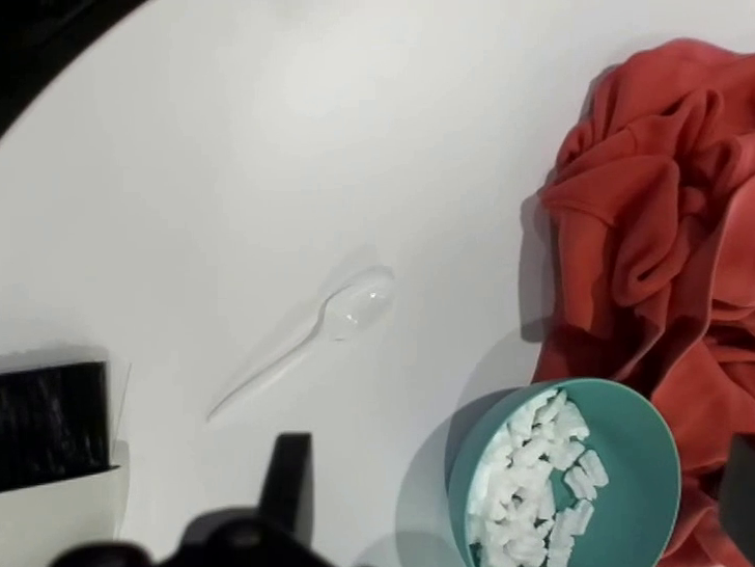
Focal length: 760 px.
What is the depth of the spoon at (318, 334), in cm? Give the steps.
True size ≈ 15.4 cm
Opposite edges: (207, 421), (393, 277)
Size in pixels = √((393 − 207)² + (421 − 277)²) = 235 px
Depth = focal length × true size ÷ size in pixels = 760 × 15.4 ÷ 235 = 49.8 cm
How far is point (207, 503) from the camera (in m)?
0.483
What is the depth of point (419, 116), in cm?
49.8
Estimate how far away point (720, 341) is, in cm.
55.0
